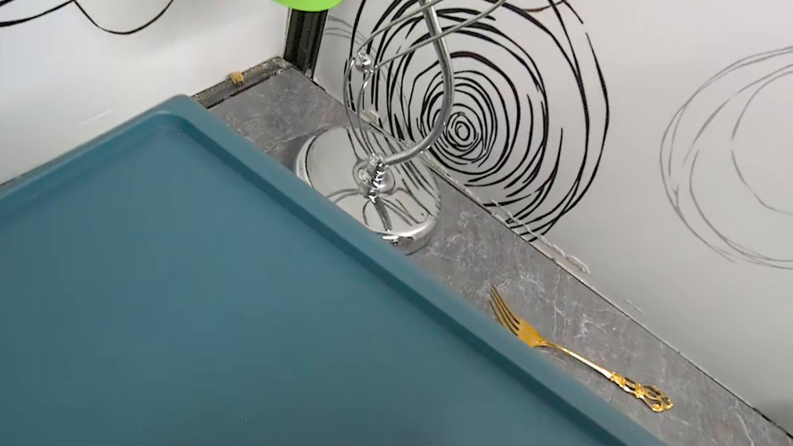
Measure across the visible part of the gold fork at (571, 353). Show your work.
True size ≈ 18.9 cm
Edge pixels: (489, 302), (664, 411)
Size in pixels = √((664 − 489)² + (411 − 302)²) = 206 px
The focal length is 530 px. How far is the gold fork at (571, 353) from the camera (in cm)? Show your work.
Depth = focal length × true size ÷ size in pixels = 530 × 18.9 ÷ 206 = 48.6 cm
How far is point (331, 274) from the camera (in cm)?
15.0
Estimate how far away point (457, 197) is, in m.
0.559
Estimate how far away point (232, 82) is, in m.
0.560
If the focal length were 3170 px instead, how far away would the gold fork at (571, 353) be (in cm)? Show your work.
Depth = focal length × true size ÷ size in pixels = 3170 × 18.9 ÷ 206 = 290.8 cm
